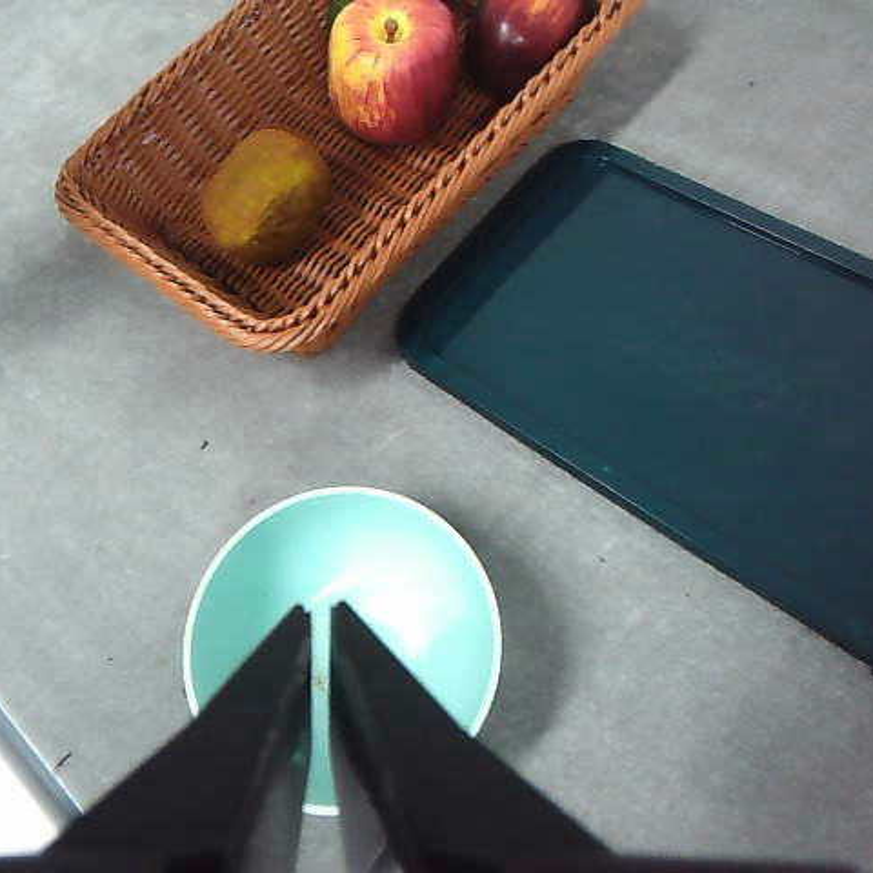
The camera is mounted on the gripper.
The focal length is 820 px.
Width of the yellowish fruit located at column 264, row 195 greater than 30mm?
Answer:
Yes
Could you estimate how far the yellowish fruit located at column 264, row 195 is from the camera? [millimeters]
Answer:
408mm
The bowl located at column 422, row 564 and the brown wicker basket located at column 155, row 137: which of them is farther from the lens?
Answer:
The brown wicker basket
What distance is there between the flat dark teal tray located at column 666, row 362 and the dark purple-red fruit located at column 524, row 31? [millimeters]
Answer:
181mm
